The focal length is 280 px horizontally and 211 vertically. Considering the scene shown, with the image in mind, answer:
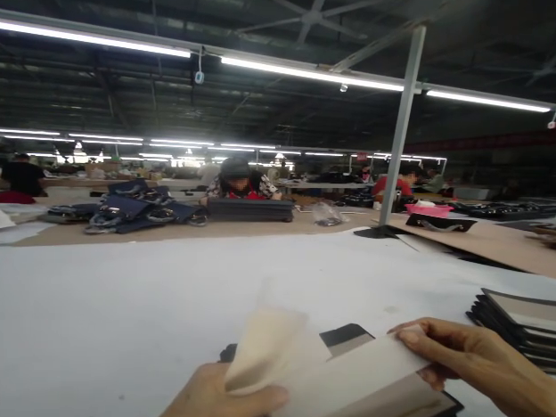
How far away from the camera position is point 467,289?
65.3 centimetres

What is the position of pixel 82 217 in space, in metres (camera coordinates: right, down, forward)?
(-0.912, 0.059, 1.227)

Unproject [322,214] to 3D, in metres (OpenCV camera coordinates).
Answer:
(0.225, 0.047, 1.477)

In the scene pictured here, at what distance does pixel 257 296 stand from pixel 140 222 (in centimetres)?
78.1

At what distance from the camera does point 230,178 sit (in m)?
1.60

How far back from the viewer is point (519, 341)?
0.41 metres

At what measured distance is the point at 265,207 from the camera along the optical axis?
4.941 feet

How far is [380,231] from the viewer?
1205 millimetres

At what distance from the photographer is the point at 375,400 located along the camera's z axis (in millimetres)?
235

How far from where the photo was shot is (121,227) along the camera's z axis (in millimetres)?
1060

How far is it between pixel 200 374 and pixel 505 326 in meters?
0.49

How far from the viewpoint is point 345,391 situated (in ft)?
0.75

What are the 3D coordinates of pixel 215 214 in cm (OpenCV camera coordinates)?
(-32.7, 4.6, 141.6)

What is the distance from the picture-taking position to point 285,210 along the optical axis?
1.53m

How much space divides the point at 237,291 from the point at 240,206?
0.93m
